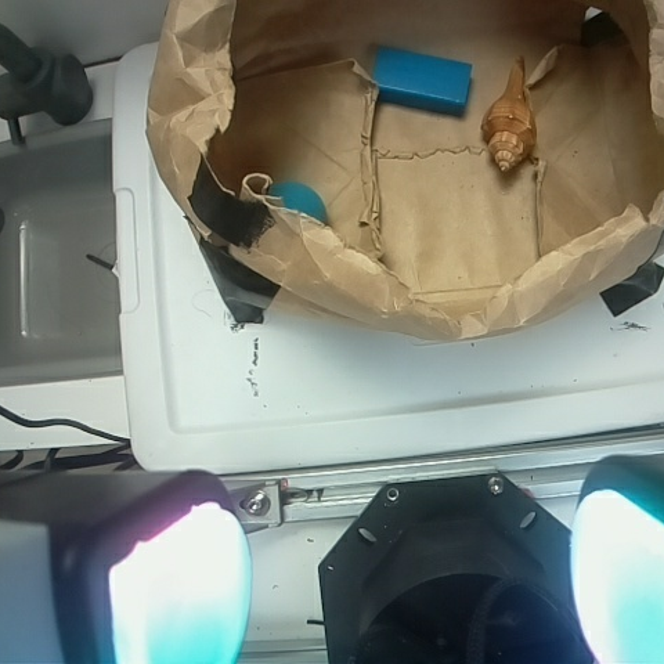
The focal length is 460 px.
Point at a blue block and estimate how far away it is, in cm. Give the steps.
Location: (422, 79)
Opposite edges: (372, 72), (469, 91)
Span in pixels = √((469 - 372)² + (91 - 72)²) = 99 px
True span ≈ 6.4 cm
Distance from the camera = focal length × true span / span in pixels = 460 × 6.4 / 99 = 29.7 cm
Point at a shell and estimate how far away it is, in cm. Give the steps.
Location: (509, 122)
Opposite edges: (482, 120), (531, 111)
Span in pixels = √((531 - 482)² + (120 - 111)²) = 50 px
True span ≈ 3.0 cm
Distance from the camera = focal length × true span / span in pixels = 460 × 3.0 / 50 = 27.6 cm
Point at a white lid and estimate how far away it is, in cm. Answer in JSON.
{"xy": [428, 372], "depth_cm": 29.1}
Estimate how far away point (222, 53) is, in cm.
19.9
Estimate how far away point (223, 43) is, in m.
0.198
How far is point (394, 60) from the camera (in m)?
0.289
